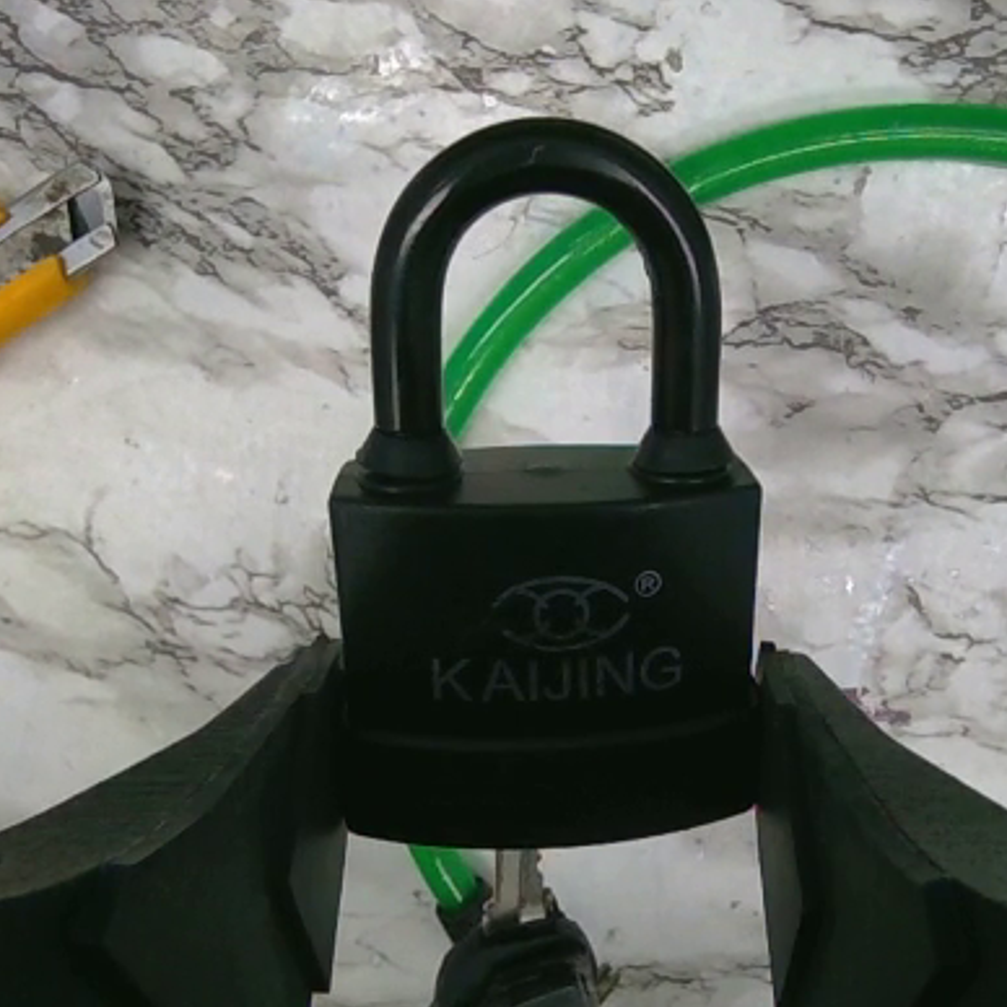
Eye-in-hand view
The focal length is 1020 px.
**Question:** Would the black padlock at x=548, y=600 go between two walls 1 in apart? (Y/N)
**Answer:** N.

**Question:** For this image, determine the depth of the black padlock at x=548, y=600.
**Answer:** 12.3 cm.

